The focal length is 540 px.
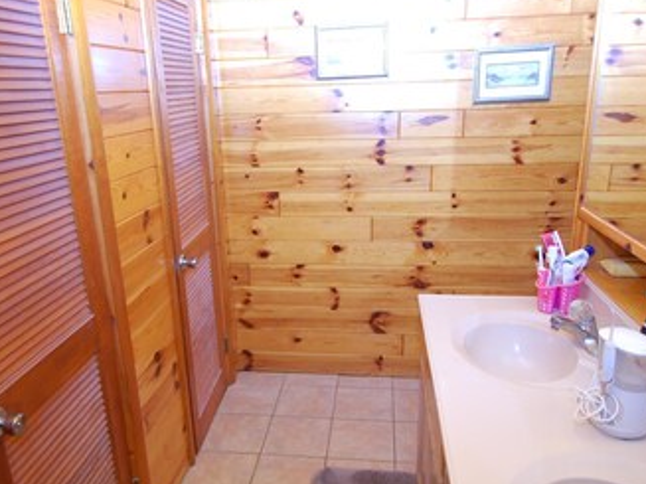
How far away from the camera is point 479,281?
2.86 meters

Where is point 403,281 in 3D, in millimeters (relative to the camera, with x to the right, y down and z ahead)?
(434, 220, 2915)

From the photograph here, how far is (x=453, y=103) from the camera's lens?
2.65 meters

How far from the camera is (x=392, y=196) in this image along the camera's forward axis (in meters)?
2.80

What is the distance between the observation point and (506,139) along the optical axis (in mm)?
2656

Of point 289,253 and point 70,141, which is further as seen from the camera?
point 289,253

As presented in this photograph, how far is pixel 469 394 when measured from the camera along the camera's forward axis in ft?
4.58

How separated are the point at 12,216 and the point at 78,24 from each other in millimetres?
581

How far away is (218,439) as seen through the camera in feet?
8.49

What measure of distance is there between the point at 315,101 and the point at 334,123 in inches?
5.7

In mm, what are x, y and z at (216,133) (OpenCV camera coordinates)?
(-548, -549, 2758)

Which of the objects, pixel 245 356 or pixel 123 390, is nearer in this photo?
pixel 123 390

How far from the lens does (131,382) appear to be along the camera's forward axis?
69.9 inches

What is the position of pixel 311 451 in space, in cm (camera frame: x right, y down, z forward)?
(-6, 99, 249)

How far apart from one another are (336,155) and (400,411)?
1367 millimetres

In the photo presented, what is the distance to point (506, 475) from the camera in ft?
3.60

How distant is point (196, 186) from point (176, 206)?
32cm

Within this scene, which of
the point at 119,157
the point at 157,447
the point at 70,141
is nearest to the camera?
the point at 70,141

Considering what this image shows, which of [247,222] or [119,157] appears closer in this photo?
[119,157]

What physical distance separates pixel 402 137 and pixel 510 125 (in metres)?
0.52

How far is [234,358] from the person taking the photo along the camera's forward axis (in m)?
3.12

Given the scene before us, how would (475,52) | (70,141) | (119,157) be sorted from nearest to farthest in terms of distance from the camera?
(70,141) < (119,157) < (475,52)

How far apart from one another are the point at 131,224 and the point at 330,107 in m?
1.30
